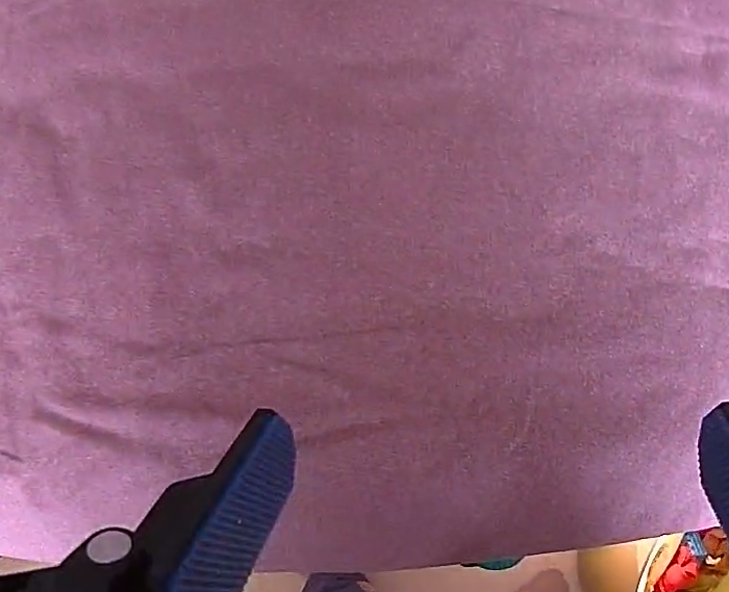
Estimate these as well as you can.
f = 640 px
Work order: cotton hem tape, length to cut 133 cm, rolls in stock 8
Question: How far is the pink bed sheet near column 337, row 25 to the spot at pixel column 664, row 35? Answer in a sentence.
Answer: Going straight from the pink bed sheet near column 337, row 25 to the spot at pixel column 664, row 35 covers 247 millimetres.

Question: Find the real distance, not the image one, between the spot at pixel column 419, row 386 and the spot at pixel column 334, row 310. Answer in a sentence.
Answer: In the real scene, the spot at pixel column 419, row 386 and the spot at pixel column 334, row 310 are separated by 67 millimetres, point to point.

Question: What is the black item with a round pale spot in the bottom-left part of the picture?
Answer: A gripper jaw

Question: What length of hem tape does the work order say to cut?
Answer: 133 cm

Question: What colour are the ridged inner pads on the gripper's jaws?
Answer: The ridged pads are blue.

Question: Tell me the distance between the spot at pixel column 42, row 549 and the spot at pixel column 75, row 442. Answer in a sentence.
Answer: The distance from the spot at pixel column 42, row 549 to the spot at pixel column 75, row 442 is 82 millimetres.

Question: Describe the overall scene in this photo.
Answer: A gripper's two jaws reach in from the bottom left and right edges over a broad, slightly wrinkled purplish-pink fabric surface. Nothing is resting on the fabric. Beyond its lower edge, a few partly visible items can be seen, including a colourful cluster in the corner.

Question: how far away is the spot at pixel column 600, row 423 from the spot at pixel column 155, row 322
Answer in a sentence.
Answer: The direct distance between the spot at pixel column 155, row 322 and the spot at pixel column 600, row 423 works out to 277 millimetres.

